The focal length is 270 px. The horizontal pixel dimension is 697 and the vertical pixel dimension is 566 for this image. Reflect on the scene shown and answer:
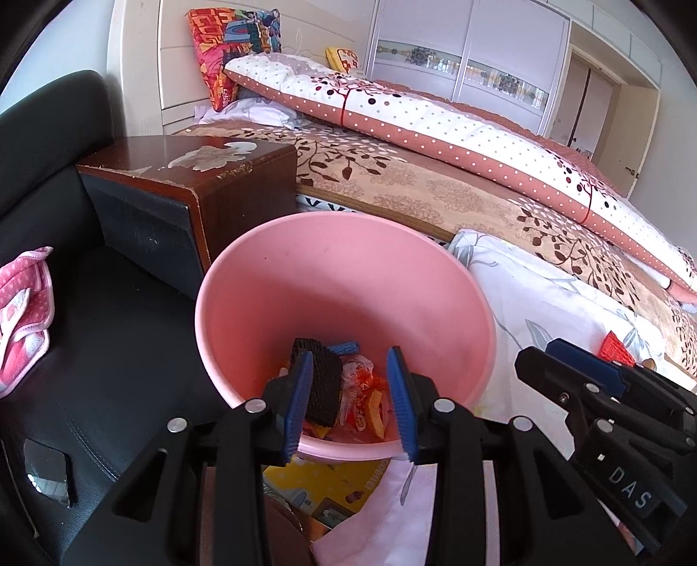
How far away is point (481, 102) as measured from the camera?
5.807 feet

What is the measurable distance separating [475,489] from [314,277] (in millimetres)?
271

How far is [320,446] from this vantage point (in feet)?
0.370

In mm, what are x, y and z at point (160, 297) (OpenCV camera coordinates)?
(-293, 16, 342)

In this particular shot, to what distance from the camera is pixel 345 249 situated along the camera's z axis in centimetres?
28.6

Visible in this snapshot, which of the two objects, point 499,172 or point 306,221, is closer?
point 306,221

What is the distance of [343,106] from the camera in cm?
49.6

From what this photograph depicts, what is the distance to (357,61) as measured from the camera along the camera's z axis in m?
1.241

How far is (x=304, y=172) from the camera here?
0.415 meters

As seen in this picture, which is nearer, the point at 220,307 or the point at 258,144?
the point at 220,307

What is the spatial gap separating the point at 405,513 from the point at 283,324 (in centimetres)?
23.2

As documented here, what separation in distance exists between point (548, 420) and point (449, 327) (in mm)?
134

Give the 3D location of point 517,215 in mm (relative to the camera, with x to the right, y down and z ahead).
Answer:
(306, -131, 409)

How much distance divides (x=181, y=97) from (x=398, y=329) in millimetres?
867

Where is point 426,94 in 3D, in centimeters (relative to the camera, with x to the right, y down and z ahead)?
(44.7, -112.5, 122.1)

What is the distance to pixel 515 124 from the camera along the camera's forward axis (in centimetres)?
116.3

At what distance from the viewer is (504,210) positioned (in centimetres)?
40.5

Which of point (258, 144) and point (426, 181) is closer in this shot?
point (258, 144)

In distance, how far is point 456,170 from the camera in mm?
502

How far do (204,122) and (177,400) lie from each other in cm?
79.5

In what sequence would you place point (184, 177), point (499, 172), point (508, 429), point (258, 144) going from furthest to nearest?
1. point (499, 172)
2. point (258, 144)
3. point (184, 177)
4. point (508, 429)

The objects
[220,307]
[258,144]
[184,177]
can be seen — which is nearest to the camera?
[220,307]

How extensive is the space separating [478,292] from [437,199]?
9.37 inches
